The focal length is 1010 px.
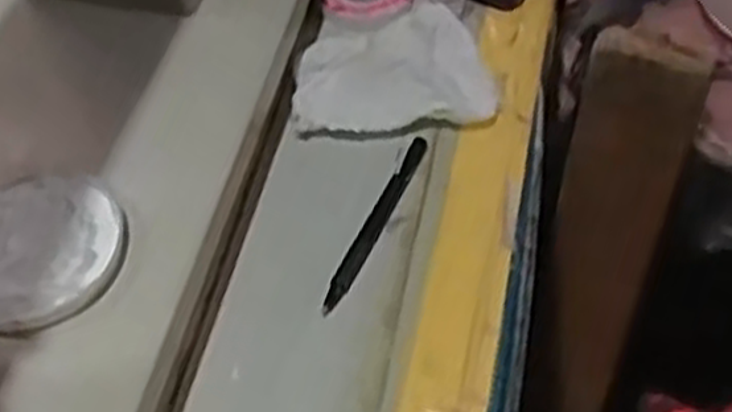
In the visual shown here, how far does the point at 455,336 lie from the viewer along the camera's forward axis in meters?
0.508

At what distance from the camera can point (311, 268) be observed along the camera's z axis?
1.753 feet

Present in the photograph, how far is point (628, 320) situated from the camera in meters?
0.849

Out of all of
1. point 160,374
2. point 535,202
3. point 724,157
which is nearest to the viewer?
point 160,374

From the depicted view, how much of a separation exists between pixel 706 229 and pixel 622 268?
0.074m

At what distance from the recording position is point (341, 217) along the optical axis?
0.563m

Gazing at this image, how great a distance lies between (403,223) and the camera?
547 millimetres

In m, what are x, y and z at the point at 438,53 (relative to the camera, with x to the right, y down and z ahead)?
(0.043, -0.092, 0.611)

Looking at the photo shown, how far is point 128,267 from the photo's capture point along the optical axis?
46.4 cm

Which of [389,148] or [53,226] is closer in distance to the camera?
[53,226]

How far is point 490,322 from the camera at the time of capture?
0.511m

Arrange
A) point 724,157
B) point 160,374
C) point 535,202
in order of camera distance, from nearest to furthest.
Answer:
point 160,374
point 535,202
point 724,157

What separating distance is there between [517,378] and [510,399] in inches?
0.60

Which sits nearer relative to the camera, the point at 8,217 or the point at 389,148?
the point at 8,217

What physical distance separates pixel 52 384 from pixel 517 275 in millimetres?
237

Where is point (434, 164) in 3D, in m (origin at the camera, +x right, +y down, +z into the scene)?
(0.038, -0.024, 0.575)

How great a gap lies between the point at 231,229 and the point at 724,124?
371mm

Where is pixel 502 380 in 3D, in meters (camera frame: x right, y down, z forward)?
(0.066, 0.084, 0.494)

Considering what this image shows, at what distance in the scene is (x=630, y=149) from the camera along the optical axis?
2.376 feet

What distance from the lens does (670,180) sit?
743mm

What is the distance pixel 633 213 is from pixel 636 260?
51 mm

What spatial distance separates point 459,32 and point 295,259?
19.4cm
